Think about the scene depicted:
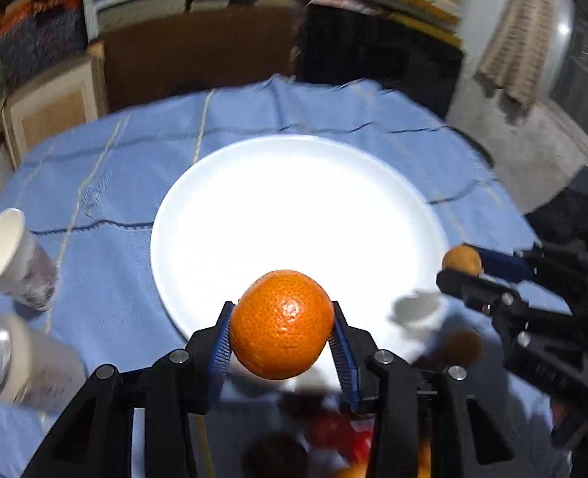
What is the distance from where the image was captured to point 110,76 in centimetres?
69.4

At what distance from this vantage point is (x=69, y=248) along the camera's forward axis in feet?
0.635

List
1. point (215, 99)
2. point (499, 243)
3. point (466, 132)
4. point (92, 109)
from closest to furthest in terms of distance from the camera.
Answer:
1. point (499, 243)
2. point (215, 99)
3. point (92, 109)
4. point (466, 132)

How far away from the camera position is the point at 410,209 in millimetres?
245

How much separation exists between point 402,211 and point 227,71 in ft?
3.398

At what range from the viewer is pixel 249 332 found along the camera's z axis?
8.6cm

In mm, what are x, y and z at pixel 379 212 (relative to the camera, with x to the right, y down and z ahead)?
(91, -29, 259)

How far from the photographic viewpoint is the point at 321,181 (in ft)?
0.902

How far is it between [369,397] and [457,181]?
1.247ft

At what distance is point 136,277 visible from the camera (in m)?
0.189

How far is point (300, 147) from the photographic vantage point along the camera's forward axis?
0.903 feet

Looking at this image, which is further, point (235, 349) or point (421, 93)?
point (421, 93)

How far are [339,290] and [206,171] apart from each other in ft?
0.542

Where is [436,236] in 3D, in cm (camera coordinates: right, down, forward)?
(13.7, -0.4, 21.7)

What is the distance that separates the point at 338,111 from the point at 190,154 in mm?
258

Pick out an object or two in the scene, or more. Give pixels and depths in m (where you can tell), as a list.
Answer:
- orange (282, 325): 0.085 m
- white plate (417, 205): 0.241 m
- can (15, 358)

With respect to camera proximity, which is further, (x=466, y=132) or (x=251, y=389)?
(x=466, y=132)

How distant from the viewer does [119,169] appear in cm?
27.0
